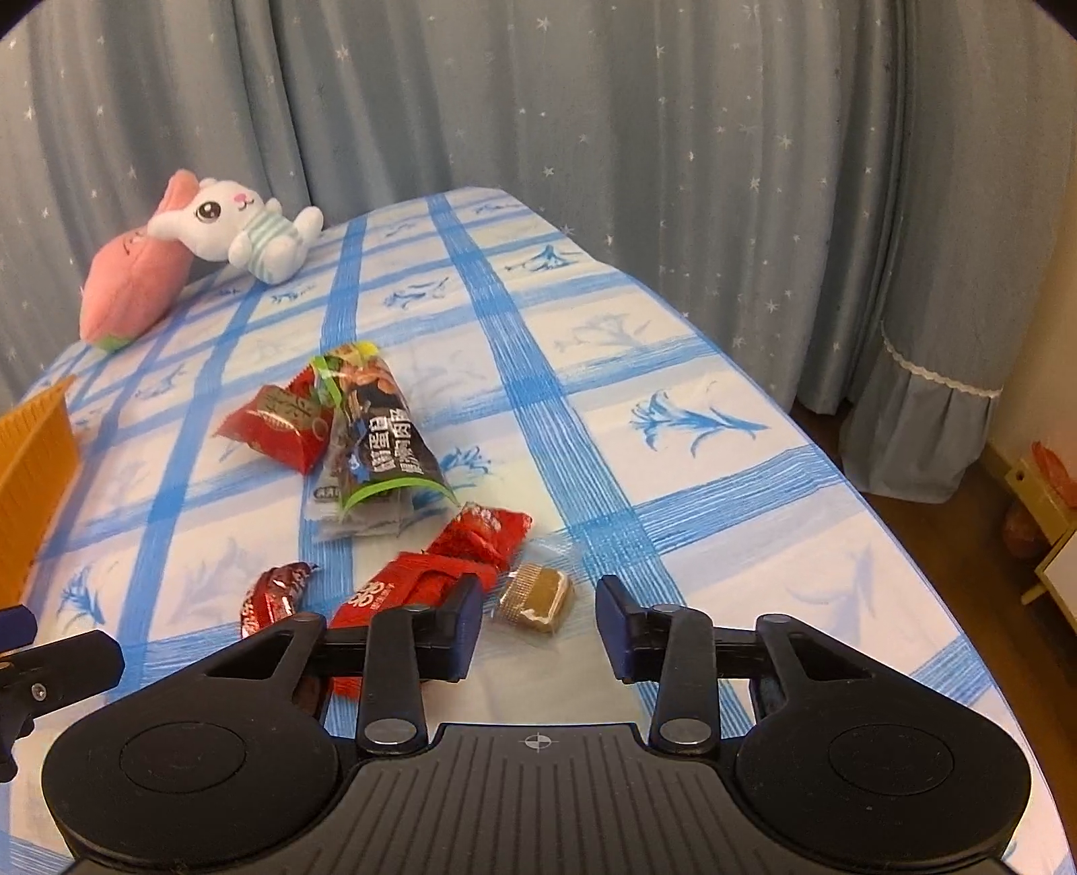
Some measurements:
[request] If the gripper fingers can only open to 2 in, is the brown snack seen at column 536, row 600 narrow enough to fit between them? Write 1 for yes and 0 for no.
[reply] 1
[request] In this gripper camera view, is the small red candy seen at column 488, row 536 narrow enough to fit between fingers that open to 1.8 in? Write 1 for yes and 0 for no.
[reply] 1
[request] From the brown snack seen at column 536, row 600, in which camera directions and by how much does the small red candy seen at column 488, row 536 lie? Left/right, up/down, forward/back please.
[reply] left: 0.7 in / up: 0.8 in / forward: 0.7 in
